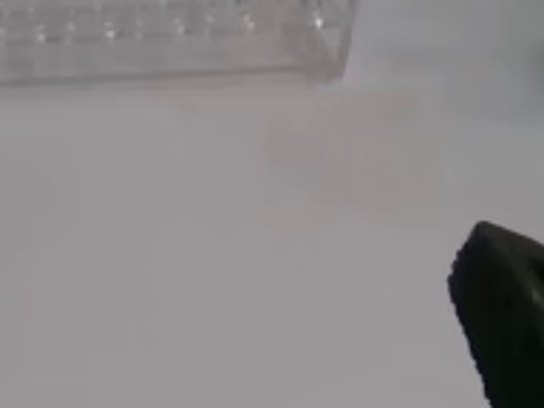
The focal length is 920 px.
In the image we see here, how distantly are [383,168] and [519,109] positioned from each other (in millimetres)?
96

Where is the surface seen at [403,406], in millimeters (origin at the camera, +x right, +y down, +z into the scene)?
(44, 70, 336)

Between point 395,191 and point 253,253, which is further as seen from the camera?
point 395,191

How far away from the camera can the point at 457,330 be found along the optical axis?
37.1cm

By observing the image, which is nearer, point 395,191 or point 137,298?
point 137,298

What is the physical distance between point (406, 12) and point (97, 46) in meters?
0.202

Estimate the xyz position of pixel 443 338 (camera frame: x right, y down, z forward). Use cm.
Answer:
(6.1, 5.1, 36.7)

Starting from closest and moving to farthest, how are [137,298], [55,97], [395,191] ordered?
[137,298] < [395,191] < [55,97]

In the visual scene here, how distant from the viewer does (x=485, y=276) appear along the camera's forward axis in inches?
4.70

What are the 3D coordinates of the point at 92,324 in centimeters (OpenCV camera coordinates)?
(-6.8, 4.6, 34.6)

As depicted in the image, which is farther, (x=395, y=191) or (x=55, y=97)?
(x=55, y=97)

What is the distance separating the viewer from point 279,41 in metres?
0.517

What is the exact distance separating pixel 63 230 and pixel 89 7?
0.142 m

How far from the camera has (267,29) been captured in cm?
51.1

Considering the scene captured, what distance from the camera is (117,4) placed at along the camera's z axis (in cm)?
47.9

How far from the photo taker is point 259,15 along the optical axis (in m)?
0.505

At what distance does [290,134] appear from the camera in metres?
0.472

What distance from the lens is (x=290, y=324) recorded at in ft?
1.185

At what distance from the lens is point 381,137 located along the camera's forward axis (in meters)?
0.480

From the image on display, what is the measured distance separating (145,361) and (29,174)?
0.428 ft

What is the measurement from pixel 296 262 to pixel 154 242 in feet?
0.192

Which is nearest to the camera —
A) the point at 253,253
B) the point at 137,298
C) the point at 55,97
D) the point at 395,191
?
the point at 137,298

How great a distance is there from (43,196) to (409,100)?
0.204 metres
